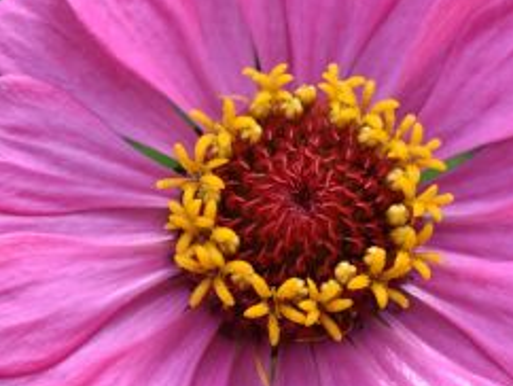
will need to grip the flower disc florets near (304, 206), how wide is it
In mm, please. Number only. 26
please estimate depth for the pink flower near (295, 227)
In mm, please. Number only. 202
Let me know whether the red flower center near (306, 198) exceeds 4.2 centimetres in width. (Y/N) N
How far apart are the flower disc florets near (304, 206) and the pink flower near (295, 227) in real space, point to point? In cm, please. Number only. 0.3
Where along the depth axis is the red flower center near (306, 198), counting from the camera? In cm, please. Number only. 20.5
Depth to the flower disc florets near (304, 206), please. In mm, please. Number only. 204
